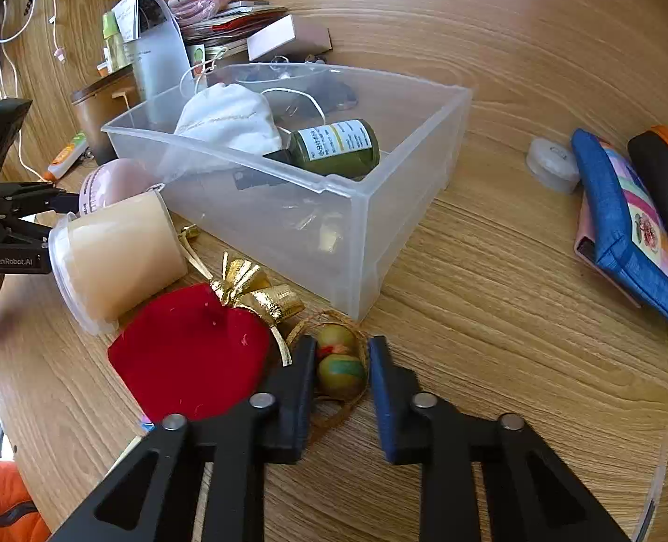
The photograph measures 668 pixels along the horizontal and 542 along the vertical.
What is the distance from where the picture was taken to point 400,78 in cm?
17.7

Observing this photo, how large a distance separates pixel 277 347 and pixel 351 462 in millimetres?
57

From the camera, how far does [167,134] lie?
12.0cm

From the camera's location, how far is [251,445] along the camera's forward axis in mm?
59

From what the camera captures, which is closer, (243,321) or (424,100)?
(243,321)

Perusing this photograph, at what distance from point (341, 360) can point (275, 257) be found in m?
0.063

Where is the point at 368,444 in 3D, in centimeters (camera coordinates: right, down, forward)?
(1.4, 7.1, 10.2)

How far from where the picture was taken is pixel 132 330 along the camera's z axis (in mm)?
111

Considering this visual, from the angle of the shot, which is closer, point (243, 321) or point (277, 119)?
point (243, 321)

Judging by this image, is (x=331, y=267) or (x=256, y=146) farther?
(x=256, y=146)

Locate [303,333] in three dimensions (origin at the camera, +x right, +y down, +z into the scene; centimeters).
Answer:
(-1.4, 2.8, 12.7)

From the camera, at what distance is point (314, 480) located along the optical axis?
0.092m

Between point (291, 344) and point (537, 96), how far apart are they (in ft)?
1.074

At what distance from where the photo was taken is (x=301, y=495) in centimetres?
8.8

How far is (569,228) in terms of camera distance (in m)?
0.182

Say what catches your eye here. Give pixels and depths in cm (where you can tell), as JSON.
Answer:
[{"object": "bin", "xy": [405, 217]}, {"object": "blue pouch", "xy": [625, 231]}, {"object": "small gourd charm", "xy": [340, 362], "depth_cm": 10.5}]

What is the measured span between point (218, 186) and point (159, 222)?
38 millimetres

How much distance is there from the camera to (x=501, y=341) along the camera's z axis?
12.8cm
